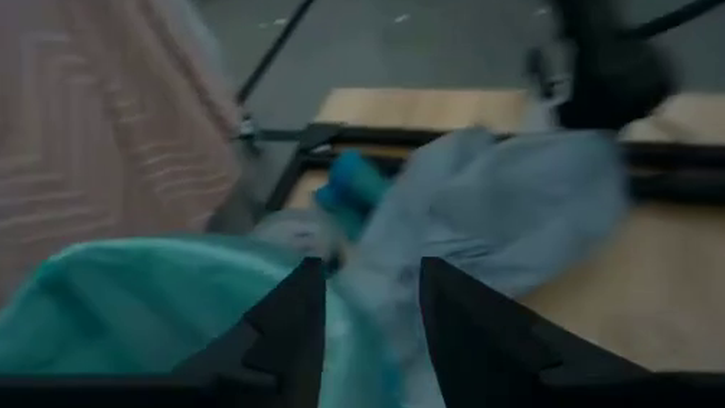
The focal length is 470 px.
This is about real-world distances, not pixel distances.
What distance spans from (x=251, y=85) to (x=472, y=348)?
225.5 centimetres

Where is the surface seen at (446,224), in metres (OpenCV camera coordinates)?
(0.077, 0.019, 0.442)

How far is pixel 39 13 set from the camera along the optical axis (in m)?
0.874

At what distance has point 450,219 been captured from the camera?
1.445ft

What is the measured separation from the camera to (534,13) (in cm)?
207.3

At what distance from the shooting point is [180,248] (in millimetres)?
225

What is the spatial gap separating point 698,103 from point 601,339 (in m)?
0.341

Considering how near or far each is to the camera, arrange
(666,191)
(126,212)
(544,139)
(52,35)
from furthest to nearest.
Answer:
(126,212) > (52,35) > (666,191) > (544,139)

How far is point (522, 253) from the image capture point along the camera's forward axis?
428 millimetres

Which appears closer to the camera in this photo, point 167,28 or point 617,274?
point 617,274

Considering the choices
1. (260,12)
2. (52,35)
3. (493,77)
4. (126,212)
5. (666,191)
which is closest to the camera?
(666,191)

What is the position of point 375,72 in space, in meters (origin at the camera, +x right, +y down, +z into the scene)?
(0.054, -0.577, 2.050)

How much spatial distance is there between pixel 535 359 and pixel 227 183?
57.14 inches

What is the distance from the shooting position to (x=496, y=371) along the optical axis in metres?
0.071

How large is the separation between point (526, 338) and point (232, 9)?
3.066 metres

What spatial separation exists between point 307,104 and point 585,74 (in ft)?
5.407

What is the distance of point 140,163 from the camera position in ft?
3.727

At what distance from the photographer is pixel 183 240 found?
231 mm

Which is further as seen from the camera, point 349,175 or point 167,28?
point 167,28

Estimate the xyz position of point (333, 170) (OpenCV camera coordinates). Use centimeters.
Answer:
(-3.8, -4.3, 59.9)

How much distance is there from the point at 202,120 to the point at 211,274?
1181 mm

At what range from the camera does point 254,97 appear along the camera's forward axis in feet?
6.942
